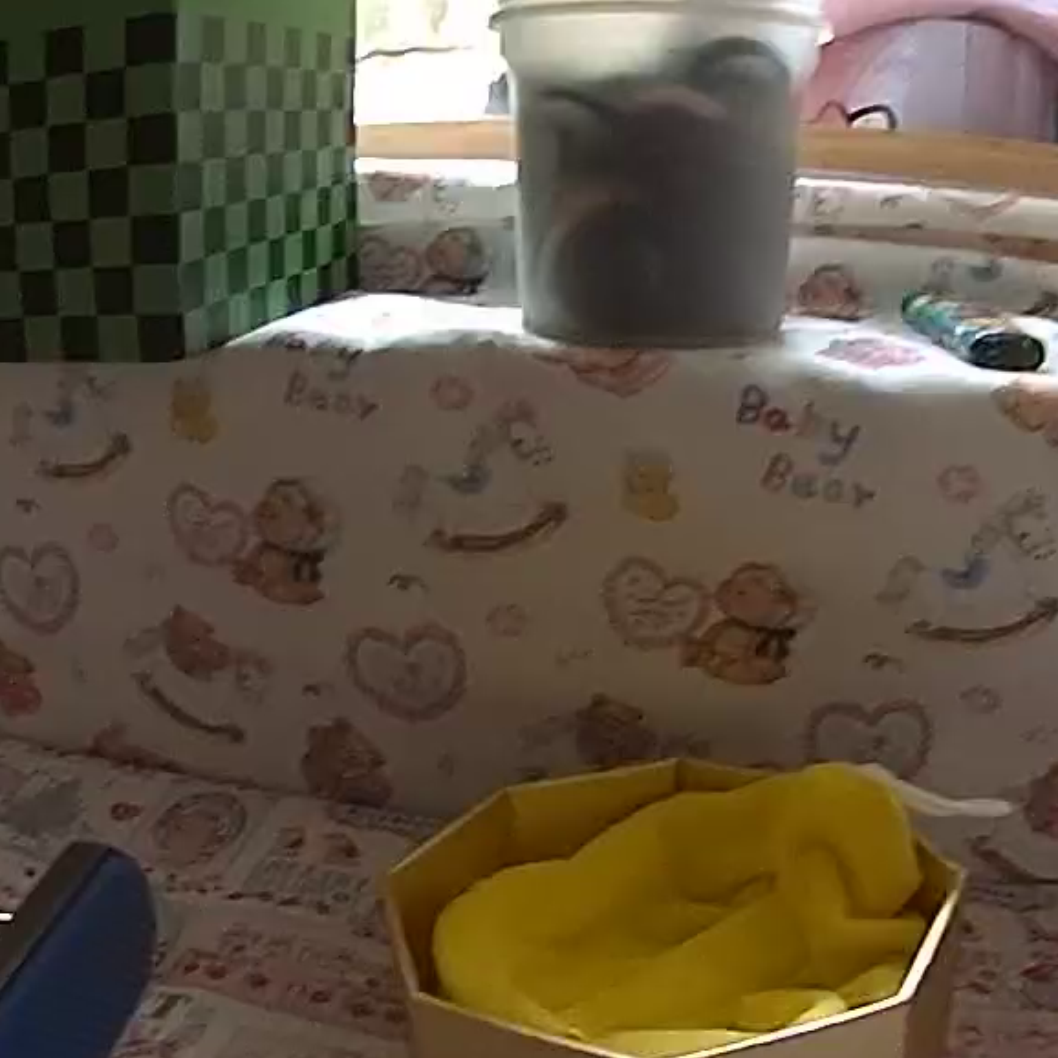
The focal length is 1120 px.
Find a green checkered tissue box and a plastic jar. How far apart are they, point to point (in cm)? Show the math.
Green checkered tissue box: pixel (64, 123), depth ≈ 25.7 cm
Plastic jar: pixel (654, 83), depth ≈ 27.6 cm
Difference in the image plane ≈ 15.7 cm
Depth difference = 27.6 - 25.7 = 1.9 cm
Straight-line distance = √(difference in the image plane² + depth difference²) = √(15.7² + 1.9²) = 15.8 cm
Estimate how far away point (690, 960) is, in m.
0.244
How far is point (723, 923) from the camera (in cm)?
25.6
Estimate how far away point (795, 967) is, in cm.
24.1
